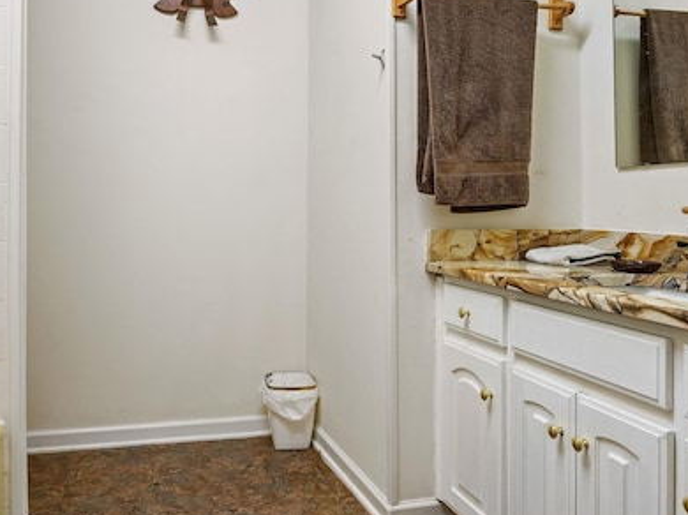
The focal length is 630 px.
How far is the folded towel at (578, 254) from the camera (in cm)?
179.0
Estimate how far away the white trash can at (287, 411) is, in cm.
251.4
